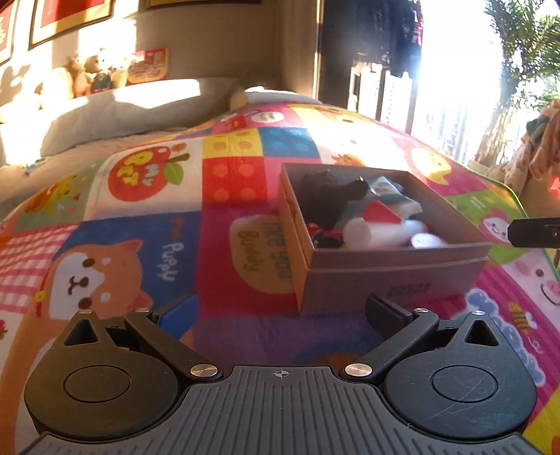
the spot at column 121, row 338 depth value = 0.081 meters
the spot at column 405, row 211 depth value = 0.241 meters
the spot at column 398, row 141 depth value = 0.525 meters
